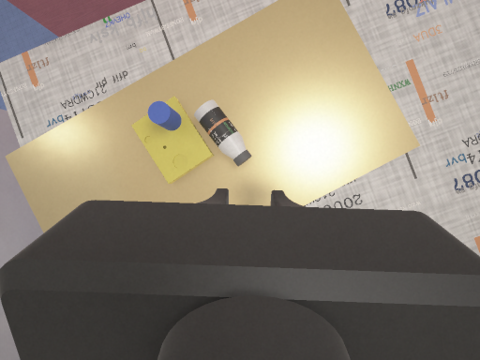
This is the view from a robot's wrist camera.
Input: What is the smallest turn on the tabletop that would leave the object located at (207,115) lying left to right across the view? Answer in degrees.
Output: 53 degrees
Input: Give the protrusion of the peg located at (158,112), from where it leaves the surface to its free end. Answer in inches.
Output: 2.5 in
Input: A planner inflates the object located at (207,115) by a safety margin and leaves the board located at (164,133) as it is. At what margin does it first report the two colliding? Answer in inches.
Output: 0.4 in
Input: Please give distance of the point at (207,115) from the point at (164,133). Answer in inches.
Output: 3.4 in
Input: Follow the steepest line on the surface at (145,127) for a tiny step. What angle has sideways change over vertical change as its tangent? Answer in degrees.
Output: 90 degrees
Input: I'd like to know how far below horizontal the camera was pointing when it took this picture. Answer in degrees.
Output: 86 degrees
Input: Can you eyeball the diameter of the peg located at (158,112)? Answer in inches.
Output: 1.4 in
